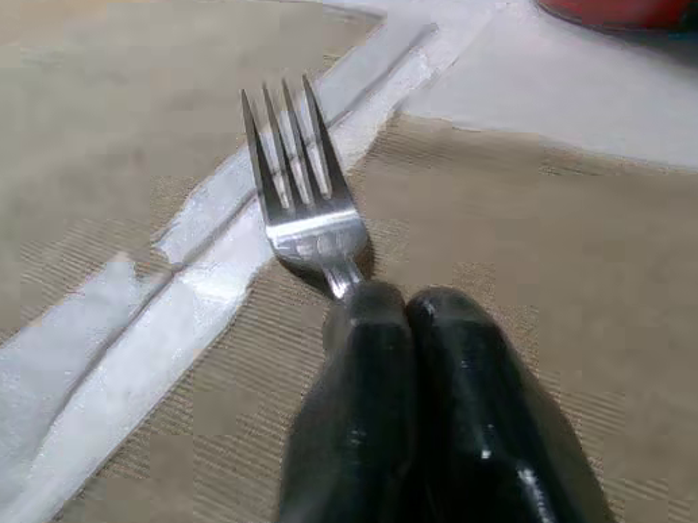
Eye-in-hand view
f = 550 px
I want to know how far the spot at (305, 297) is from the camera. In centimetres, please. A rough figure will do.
Approx. 13 centimeters
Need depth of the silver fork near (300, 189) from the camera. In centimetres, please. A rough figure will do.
Approx. 16 centimeters
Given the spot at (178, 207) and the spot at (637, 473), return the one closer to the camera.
The spot at (637, 473)
